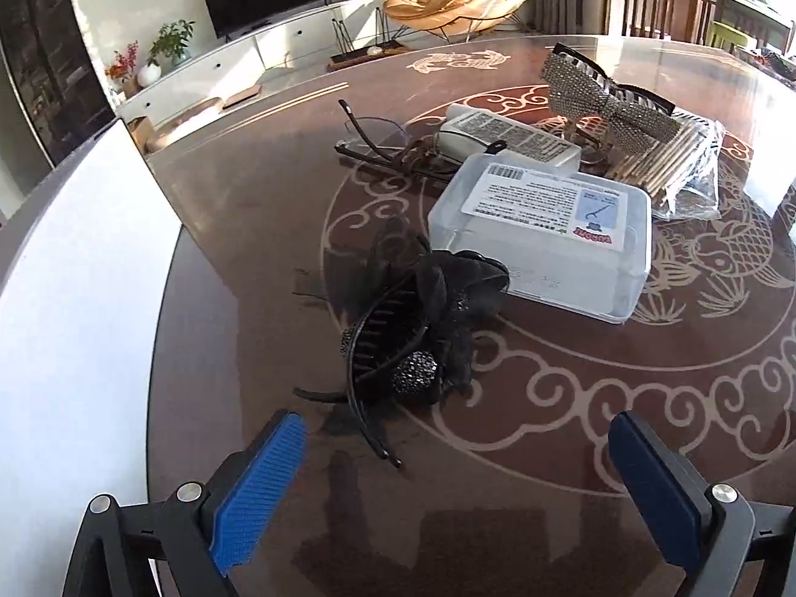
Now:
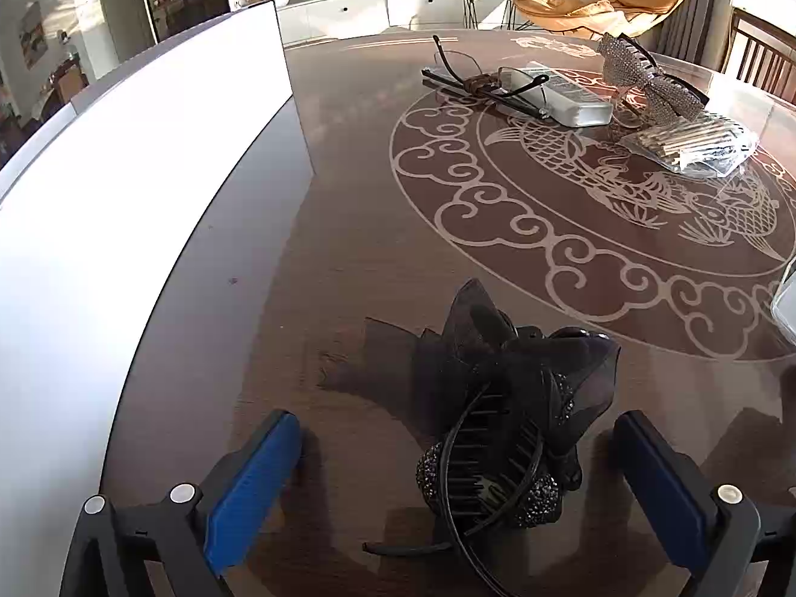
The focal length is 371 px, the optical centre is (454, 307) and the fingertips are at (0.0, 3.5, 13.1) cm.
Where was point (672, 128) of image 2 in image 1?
[645, 156]
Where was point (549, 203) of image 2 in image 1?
[562, 343]
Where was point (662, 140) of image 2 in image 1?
[641, 176]
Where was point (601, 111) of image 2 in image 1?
[571, 163]
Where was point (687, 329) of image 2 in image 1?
[739, 443]
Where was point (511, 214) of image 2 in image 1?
[523, 377]
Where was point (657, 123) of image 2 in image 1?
[625, 150]
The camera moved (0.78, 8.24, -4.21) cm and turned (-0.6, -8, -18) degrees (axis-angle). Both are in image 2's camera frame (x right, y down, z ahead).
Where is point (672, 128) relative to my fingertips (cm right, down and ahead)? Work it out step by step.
Match in image 1: (645, 156)
Lens distortion: too large to triangulate
Estimated depth: about 21.6 cm
Right of the camera: about 16.1 cm
Down from the camera: about -13.2 cm
Offset = (right, down, depth) - fingertips = (16.1, -13.2, 21.6) - (0.0, 3.5, 13.1) = (16.1, -16.7, 8.5) cm
Between the fingers? no
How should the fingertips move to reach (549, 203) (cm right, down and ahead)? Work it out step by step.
Match in image 1: (562, 343)
Lens distortion: small
With the camera's turn undone = (562, 343) rotated by (0.6, 8, 18) degrees = (603, 382)
Shift in y = 382 - 203 = 179 px
Pixels from centre = 382 - 307 = 75 px
Depth = (focal length * move down - pixels from centre * move ahead) / shift = (371 * 8.24 - 75 * (-4.21)) / 179 = (3057.04 - (-315.75)) / 179 = 3372.79 / 179 = 18.8 cm
Right of the camera: about 5.1 cm
Down from the camera: about -5.5 cm
Offset = (right, down, depth) - fingertips = (5.1, -5.5, 18.8) - (0.0, 3.5, 13.1) = (5.1, -9.0, 5.7) cm
Between the fingers? no
